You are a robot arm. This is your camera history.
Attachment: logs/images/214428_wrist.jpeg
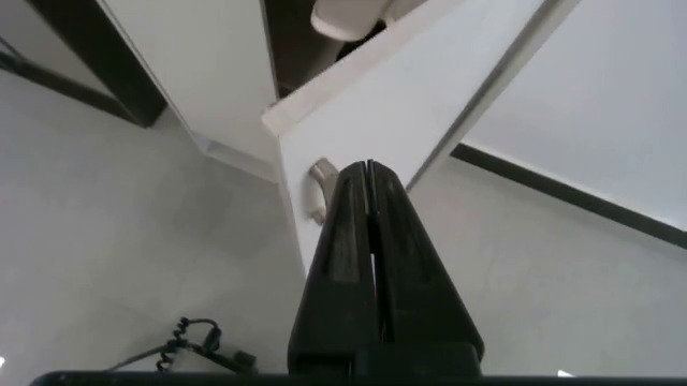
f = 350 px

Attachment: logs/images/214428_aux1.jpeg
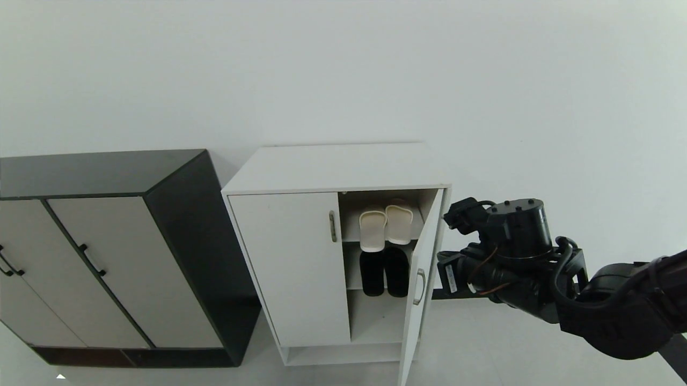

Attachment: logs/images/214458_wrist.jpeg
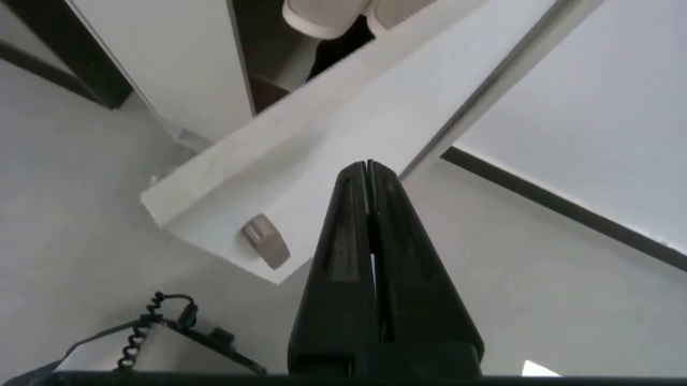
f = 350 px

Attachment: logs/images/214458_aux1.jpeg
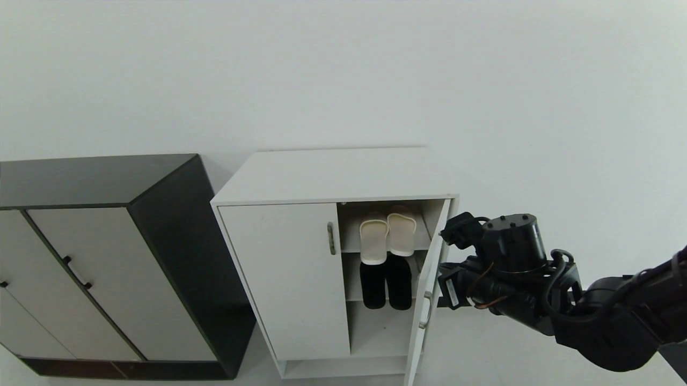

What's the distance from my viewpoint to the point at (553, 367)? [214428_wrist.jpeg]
Approximately 1003 millimeters
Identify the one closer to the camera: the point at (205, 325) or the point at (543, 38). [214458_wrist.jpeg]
The point at (543, 38)
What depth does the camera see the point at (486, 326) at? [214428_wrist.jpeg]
Approximately 1034 millimeters
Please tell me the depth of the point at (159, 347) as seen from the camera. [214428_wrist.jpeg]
Approximately 944 millimeters
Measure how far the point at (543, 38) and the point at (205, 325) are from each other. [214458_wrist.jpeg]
Approximately 970 millimeters
